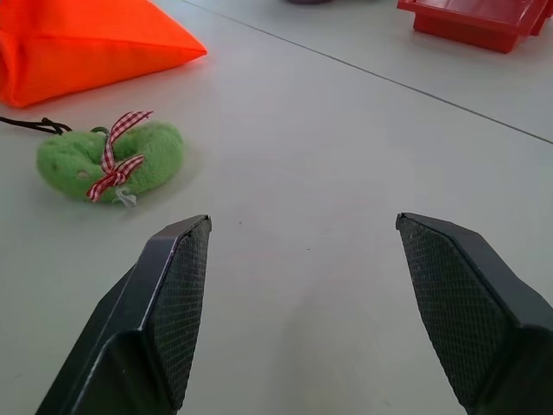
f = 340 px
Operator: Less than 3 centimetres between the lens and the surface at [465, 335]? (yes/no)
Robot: No.
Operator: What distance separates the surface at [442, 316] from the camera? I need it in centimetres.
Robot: ~7.6 centimetres.
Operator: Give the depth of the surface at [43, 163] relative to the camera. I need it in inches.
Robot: ~6.9 inches.
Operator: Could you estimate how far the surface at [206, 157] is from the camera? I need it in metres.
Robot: ~0.212 metres.
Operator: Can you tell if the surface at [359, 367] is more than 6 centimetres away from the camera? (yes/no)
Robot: Yes.
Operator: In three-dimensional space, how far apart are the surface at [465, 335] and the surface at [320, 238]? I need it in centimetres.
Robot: ~9.5 centimetres.
